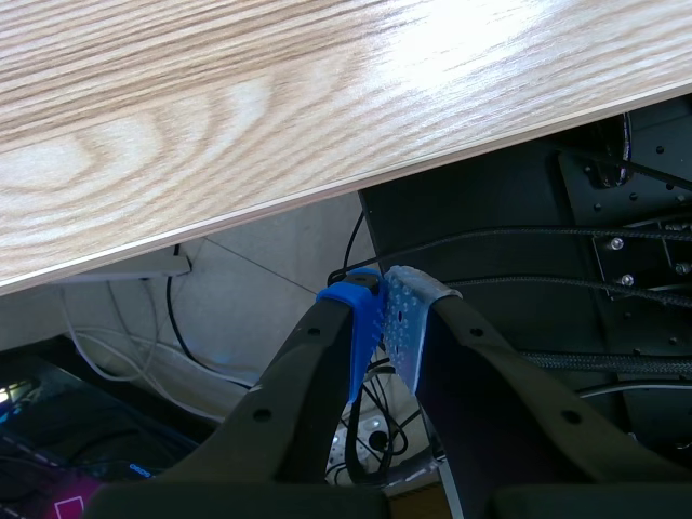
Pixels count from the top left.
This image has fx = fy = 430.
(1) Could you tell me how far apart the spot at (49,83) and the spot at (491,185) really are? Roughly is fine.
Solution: 304mm.
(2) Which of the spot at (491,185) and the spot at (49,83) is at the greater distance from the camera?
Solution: The spot at (491,185).
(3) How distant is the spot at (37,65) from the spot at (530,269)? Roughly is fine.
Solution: 333mm.
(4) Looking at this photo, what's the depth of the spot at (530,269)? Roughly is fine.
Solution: 346mm.
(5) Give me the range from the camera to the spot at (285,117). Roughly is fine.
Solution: 116mm.
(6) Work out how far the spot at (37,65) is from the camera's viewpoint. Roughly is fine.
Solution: 116mm.
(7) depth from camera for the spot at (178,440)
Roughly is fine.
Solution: 786mm.
